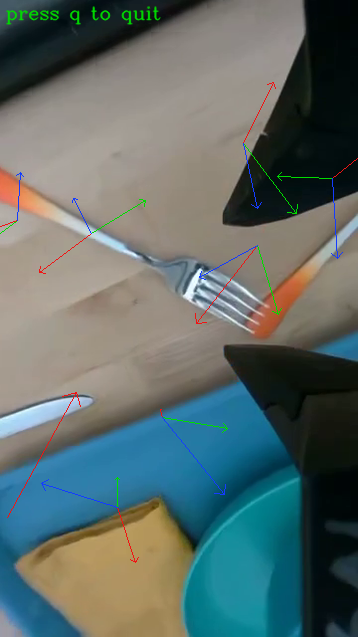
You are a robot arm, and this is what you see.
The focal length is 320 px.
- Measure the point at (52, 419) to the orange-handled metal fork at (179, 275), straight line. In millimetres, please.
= 135
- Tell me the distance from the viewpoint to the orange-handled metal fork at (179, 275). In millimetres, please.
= 204
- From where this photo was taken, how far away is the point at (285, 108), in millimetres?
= 64
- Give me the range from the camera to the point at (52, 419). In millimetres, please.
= 226
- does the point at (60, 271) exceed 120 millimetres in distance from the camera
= Yep.
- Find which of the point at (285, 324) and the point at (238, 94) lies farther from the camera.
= point at (285, 324)
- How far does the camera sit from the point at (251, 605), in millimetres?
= 289
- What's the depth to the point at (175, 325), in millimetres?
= 214
